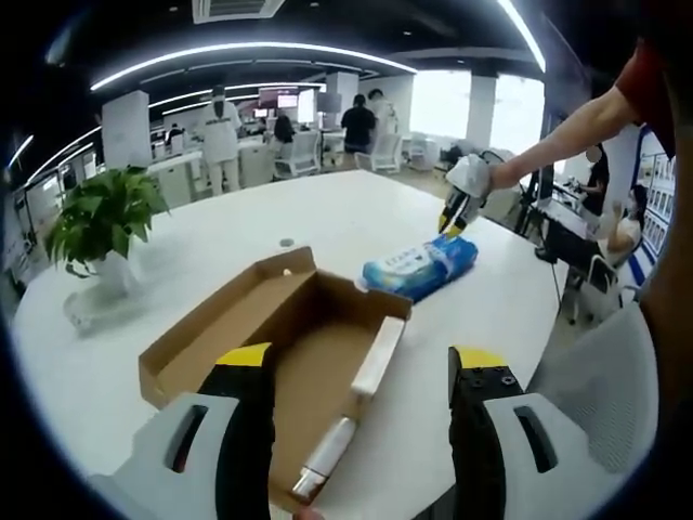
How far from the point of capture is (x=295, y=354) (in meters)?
0.307

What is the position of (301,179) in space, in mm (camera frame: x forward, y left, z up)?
(1099, 276, 359)

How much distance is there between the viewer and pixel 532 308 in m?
0.390

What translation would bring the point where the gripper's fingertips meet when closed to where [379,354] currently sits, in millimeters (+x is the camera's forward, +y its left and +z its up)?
(126, -30, -72)

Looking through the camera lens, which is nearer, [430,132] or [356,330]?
[356,330]

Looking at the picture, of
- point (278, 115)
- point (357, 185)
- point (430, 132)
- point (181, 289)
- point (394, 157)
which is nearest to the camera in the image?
point (181, 289)

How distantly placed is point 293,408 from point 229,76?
6630mm

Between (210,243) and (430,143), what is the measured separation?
187.85 inches

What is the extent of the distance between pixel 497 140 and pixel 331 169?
141.76 inches

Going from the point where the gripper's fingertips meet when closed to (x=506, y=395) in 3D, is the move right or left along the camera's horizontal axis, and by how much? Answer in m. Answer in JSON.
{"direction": "right", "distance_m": 0.058}

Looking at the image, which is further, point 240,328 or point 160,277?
point 160,277

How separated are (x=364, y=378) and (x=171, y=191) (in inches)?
128.09

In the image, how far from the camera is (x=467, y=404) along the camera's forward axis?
6.1cm

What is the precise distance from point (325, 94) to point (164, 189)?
9.510 ft

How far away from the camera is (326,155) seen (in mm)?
3703

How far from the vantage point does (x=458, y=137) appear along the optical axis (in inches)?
176.00

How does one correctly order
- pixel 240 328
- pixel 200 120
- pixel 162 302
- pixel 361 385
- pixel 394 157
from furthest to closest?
pixel 394 157, pixel 200 120, pixel 162 302, pixel 240 328, pixel 361 385

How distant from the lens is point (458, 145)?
4.389 meters

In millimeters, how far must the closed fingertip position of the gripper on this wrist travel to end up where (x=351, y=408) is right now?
190

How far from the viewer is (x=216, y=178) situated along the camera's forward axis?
2264mm

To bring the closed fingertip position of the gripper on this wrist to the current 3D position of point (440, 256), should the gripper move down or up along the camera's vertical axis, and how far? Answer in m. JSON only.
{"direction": "up", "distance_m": 0.039}

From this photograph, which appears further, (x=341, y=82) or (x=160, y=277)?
(x=341, y=82)

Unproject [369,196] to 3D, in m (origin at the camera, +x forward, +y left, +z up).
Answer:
(0.906, -0.055, 0.217)

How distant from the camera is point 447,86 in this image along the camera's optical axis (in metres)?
4.132

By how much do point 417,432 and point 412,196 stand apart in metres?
0.874

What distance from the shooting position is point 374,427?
0.730 ft

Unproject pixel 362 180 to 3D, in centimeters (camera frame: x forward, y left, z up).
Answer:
(112.0, -3.0, 35.3)
